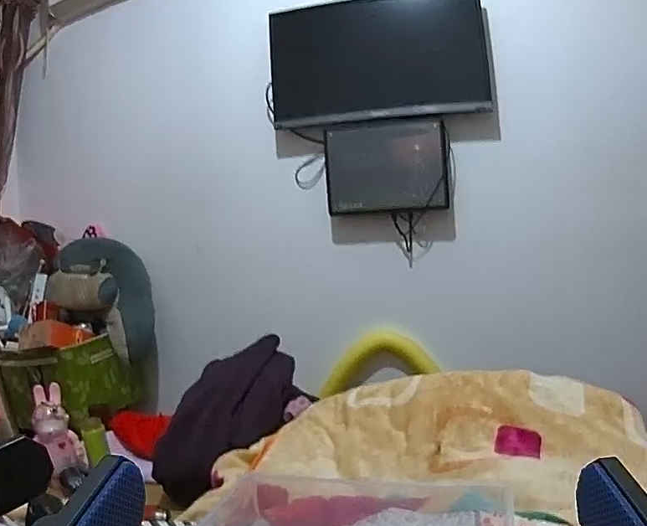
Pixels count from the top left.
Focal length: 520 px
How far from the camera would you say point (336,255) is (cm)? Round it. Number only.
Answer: 180
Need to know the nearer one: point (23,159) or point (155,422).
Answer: point (155,422)
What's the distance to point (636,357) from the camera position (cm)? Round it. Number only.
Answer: 154
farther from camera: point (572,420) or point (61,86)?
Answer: point (61,86)
